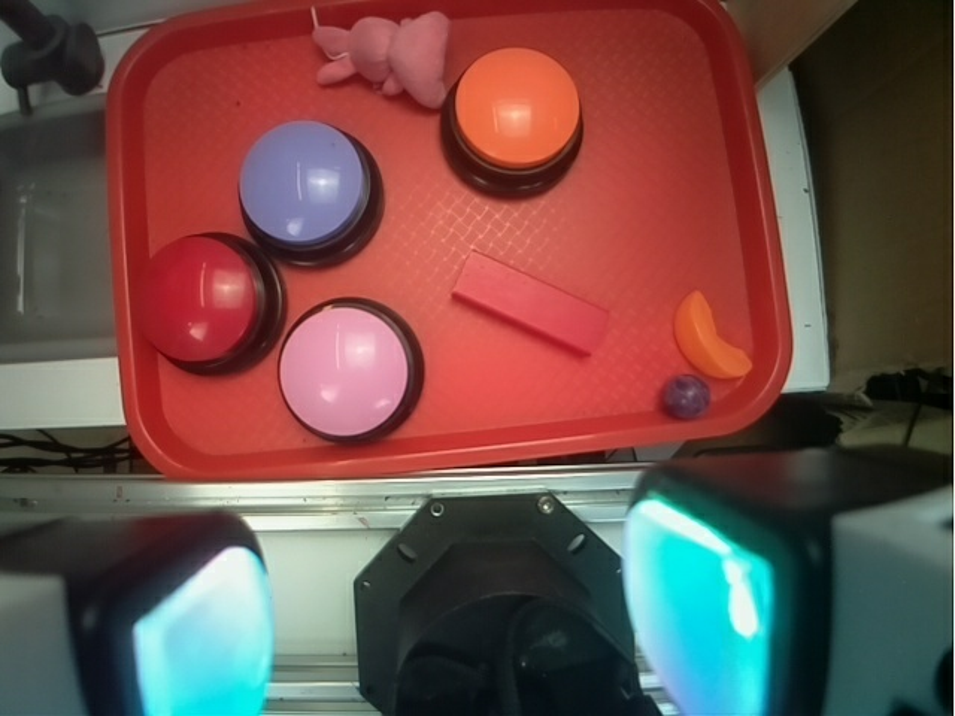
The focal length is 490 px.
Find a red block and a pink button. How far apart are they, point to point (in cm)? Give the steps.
Red block: pixel (533, 303), depth ≈ 28.9 cm
Pink button: pixel (346, 369), depth ≈ 27.4 cm
Gap in the image plane ≈ 11.3 cm
Depth gap = 28.9 - 27.4 = 1.5 cm
Total distance = sqrt(gap in the image plane^2 + depth gap^2) = sqrt(11.3^2 + 1.5^2) = 11.4 cm
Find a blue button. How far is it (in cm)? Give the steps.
Position in the image: (306, 188)
Opposite edges: (305, 121), (305, 258)
Size in pixels = 258 - 121 = 137 px
Real size ≈ 7.6 cm
Depth = focal length * real size / size in pixels = 490 * 7.6 / 137 = 27.2 cm
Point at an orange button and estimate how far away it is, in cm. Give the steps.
Position in the image: (515, 108)
Opposite edges: (454, 109), (579, 109)
Size in pixels = 579 - 454 = 125 px
Real size ≈ 7.0 cm
Depth = focal length * real size / size in pixels = 490 * 7.0 / 125 = 27.4 cm
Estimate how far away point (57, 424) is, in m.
0.32
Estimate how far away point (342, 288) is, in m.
0.30
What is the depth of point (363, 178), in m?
0.27
